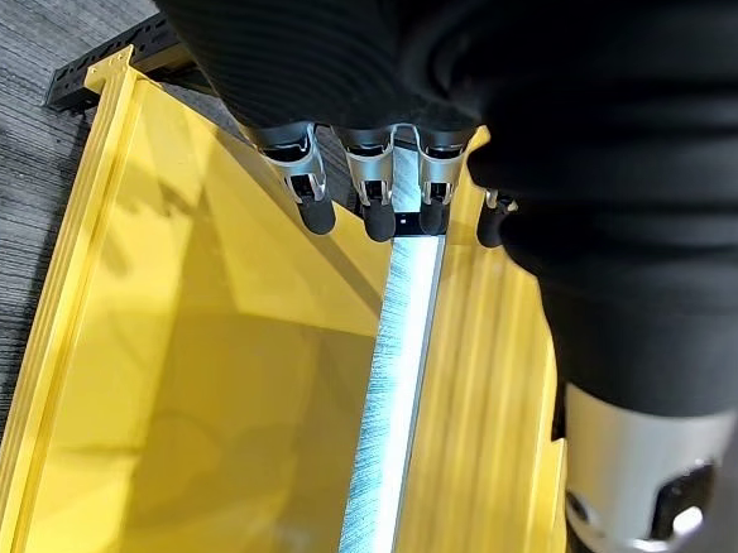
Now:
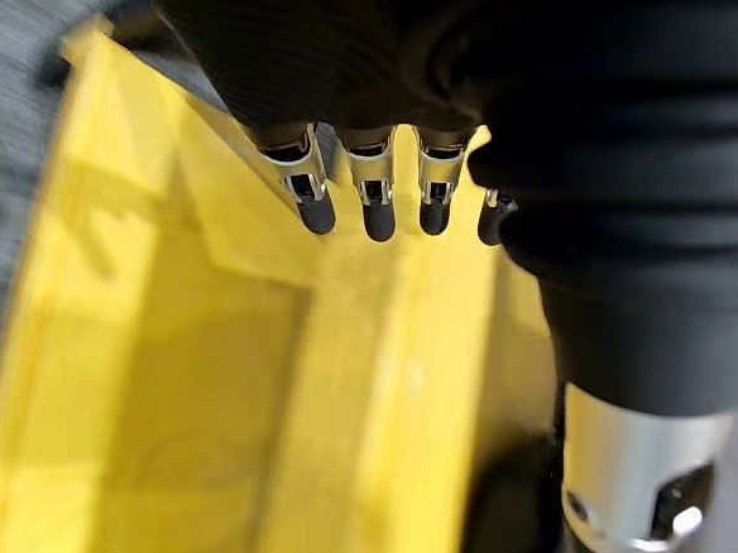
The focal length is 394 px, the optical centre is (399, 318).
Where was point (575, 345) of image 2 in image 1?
on the gripper
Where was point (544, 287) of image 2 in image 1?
on the gripper
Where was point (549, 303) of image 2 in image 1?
on the gripper
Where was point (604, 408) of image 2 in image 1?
on the gripper
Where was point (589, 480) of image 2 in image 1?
on the gripper
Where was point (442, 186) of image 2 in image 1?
on the gripper
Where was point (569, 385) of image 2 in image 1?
on the gripper
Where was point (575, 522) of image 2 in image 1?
on the gripper
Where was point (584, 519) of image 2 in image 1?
on the gripper
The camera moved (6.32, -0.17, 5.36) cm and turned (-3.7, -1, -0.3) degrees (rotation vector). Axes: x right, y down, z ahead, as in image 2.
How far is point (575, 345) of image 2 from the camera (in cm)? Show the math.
In image 1: it moves with the camera, so can't triangulate
Estimated depth ≈ 6.2 cm
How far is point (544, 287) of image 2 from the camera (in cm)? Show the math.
In image 1: it moves with the camera, so can't triangulate
Estimated depth ≈ 6.2 cm
